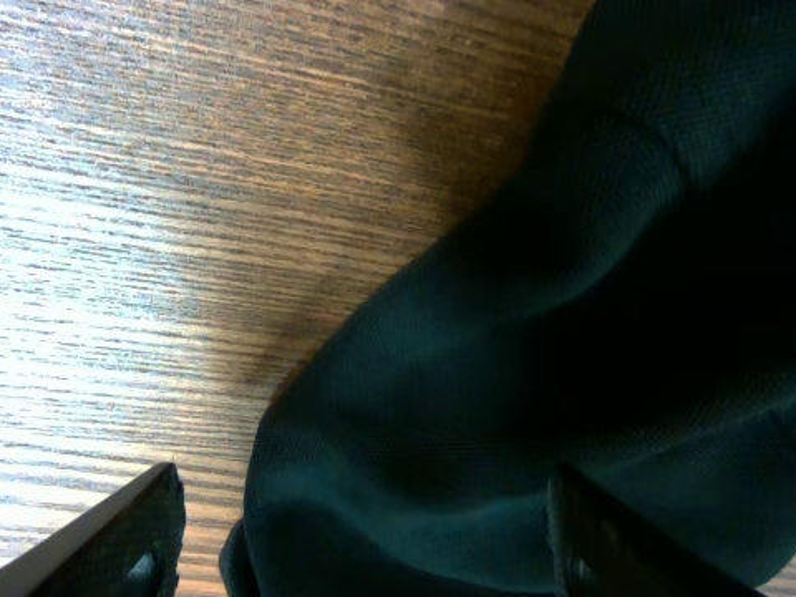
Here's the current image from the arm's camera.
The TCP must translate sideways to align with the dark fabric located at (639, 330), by 5.0 cm to the right.
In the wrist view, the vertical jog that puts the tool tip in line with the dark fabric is 2.4 cm up.
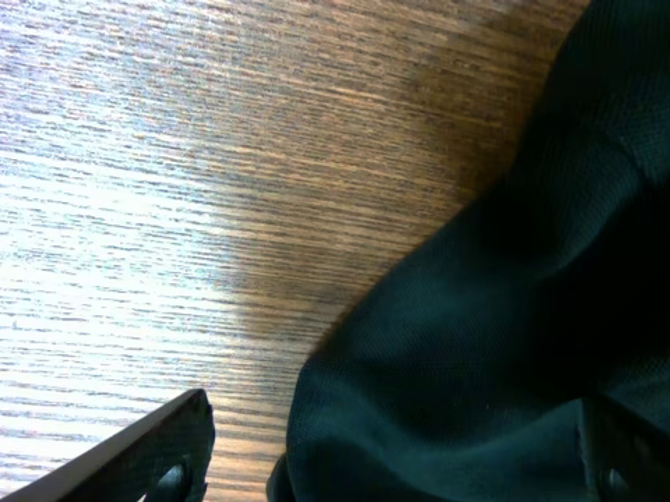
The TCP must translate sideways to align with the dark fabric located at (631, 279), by 5.2 cm to the right.
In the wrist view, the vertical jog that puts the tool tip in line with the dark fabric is 2.3 cm up.
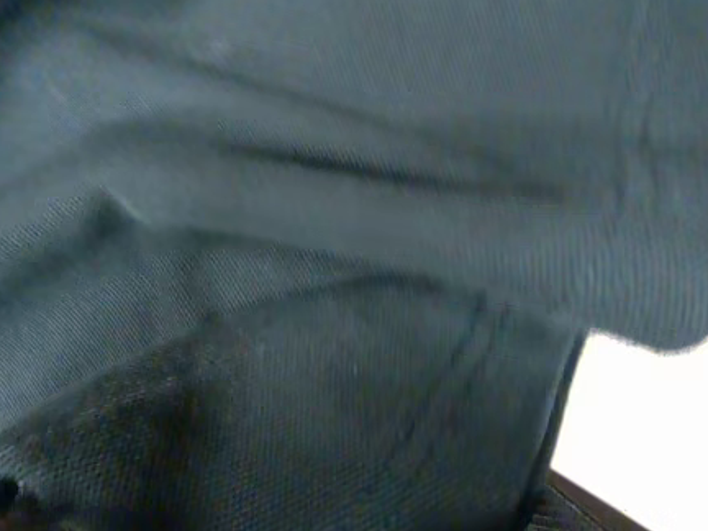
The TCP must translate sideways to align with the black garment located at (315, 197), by 0.2 cm to the right.
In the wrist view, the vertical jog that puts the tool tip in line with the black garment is 4.4 cm up.
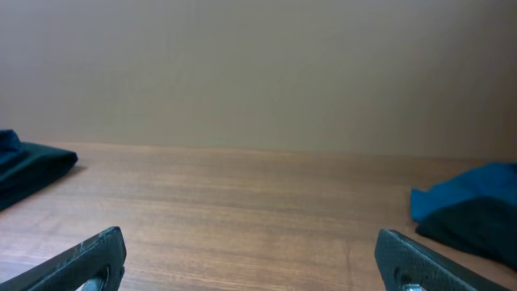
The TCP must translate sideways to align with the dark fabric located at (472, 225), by 29.3 cm to the right.
